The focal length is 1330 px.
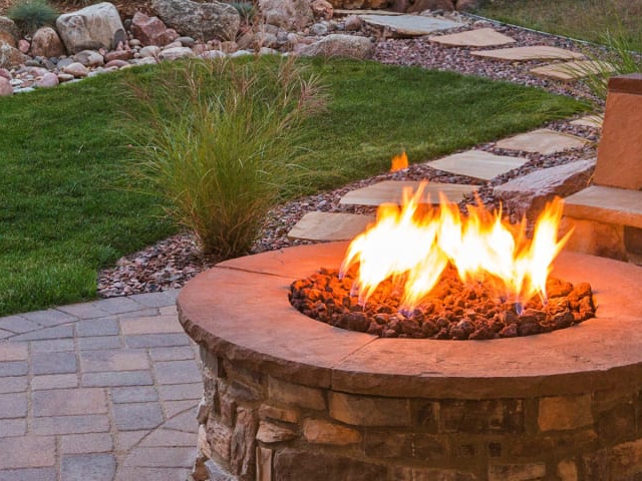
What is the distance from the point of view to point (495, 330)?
305 cm

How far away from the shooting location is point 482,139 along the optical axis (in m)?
7.58

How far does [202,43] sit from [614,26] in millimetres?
3152

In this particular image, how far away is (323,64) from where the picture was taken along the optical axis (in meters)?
9.56

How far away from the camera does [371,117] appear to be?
827cm

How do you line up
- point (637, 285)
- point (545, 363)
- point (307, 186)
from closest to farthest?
point (545, 363), point (637, 285), point (307, 186)

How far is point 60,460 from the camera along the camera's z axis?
358cm

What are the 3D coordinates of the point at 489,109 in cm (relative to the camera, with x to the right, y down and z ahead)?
(103, -80, 820)

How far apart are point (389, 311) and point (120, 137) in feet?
16.3

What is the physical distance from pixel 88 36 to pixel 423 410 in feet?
25.8

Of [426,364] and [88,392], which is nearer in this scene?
[426,364]

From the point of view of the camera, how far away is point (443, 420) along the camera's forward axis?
283 centimetres

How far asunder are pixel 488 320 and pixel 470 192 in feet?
11.3

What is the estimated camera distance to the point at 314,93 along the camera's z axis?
7.82 m

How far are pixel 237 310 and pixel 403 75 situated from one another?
20.7 feet

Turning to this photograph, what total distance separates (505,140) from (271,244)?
193 cm

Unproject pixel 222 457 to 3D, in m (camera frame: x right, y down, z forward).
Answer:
(-0.24, 0.53, 3.26)

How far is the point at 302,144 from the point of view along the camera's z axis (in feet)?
24.3

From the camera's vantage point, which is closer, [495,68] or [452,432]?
[452,432]

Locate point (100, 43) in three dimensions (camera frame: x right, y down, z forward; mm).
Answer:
(-1690, -1512, 10210)

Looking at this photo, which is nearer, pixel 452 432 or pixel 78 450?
pixel 452 432

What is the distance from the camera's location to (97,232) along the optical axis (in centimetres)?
630

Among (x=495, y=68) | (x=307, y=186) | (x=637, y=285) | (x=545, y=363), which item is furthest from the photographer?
(x=495, y=68)
